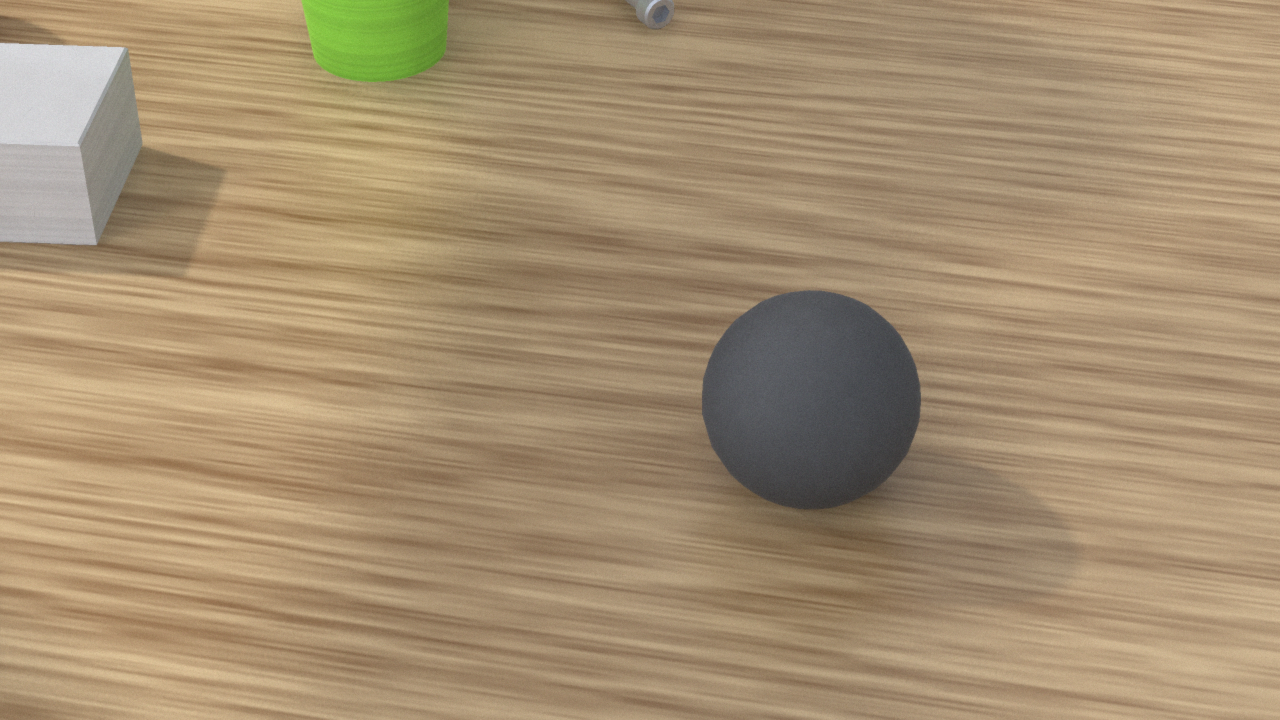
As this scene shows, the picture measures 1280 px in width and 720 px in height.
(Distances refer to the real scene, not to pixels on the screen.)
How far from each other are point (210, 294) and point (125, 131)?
0.077 m

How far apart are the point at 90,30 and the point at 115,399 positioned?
0.700 ft

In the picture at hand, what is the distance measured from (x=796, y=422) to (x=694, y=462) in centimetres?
5.8

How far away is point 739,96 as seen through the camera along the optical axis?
80.4 centimetres

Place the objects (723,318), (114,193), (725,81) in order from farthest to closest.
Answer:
1. (725,81)
2. (114,193)
3. (723,318)

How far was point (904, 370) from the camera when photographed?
2.008ft

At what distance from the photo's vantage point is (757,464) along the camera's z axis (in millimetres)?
609

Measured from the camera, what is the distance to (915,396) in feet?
2.021

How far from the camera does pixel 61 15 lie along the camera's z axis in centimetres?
85.1

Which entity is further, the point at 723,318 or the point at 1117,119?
the point at 1117,119

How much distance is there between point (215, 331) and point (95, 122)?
0.080 metres

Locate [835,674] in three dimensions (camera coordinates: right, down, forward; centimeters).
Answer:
(4.7, 7.6, 58.7)

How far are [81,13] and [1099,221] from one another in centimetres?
36.3

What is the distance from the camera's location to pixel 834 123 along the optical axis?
79.0 cm

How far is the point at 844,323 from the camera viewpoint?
0.608m

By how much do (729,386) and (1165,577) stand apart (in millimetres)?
121

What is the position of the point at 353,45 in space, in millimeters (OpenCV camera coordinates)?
(-95, -104, 803)

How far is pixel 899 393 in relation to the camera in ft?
1.996

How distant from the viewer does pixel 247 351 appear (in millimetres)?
693

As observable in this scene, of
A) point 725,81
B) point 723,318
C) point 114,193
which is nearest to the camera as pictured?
point 723,318

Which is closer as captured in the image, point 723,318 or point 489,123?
point 723,318

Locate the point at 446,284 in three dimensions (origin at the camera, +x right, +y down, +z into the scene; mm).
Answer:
(-57, -22, 719)
